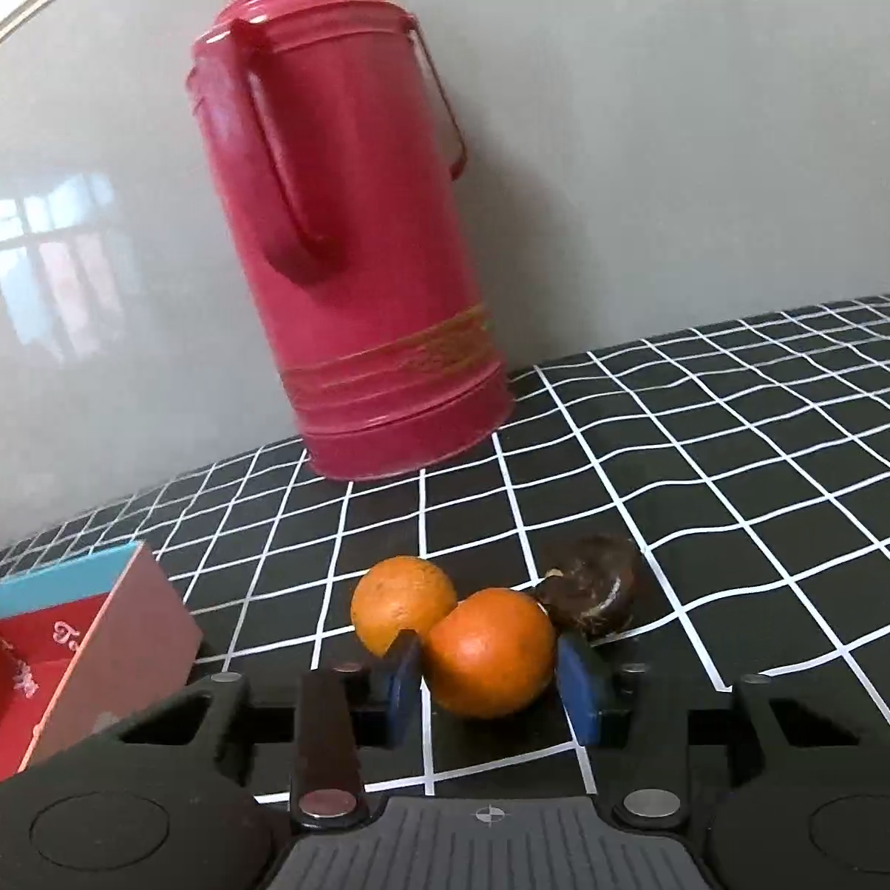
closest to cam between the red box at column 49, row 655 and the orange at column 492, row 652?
orange
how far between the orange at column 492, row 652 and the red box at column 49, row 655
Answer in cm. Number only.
26.7
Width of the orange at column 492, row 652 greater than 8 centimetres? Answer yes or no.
No
